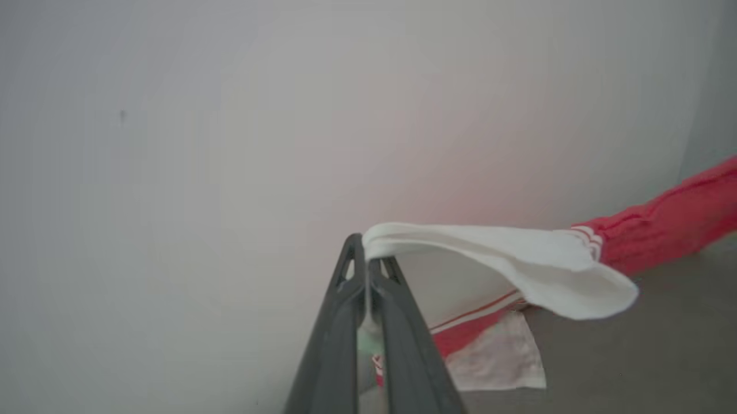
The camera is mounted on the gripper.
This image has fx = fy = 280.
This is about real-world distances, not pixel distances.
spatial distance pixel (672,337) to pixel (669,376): 0.044 metres
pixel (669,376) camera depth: 0.232 metres
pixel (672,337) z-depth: 0.257 metres
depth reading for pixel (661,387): 0.229 metres
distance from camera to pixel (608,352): 0.270 metres
